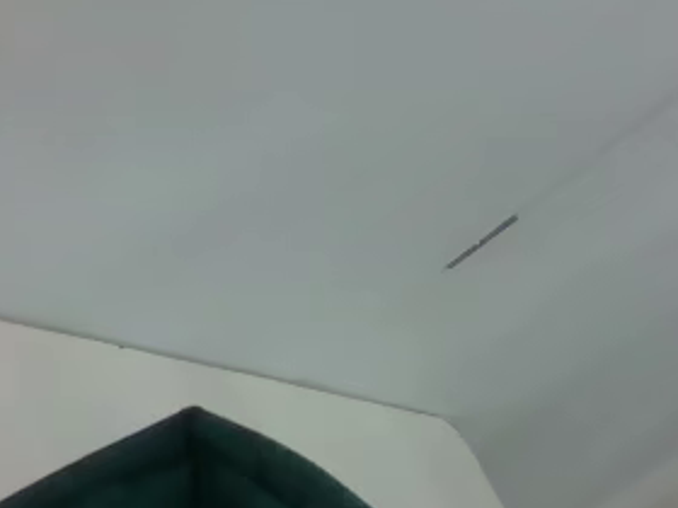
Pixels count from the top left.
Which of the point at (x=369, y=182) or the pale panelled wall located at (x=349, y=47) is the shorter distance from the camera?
The pale panelled wall located at (x=349, y=47)
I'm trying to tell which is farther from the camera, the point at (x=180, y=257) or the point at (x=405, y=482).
The point at (x=405, y=482)
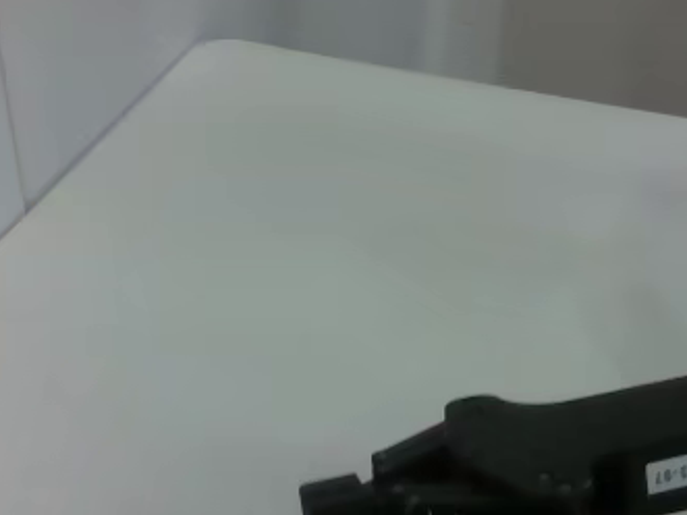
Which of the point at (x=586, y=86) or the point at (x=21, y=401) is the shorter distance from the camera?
The point at (x=21, y=401)
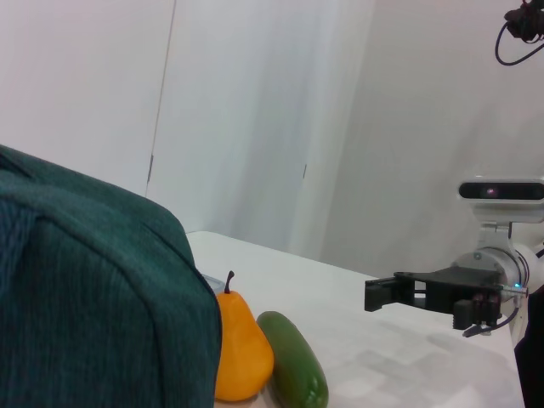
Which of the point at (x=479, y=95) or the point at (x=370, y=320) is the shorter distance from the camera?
The point at (x=370, y=320)
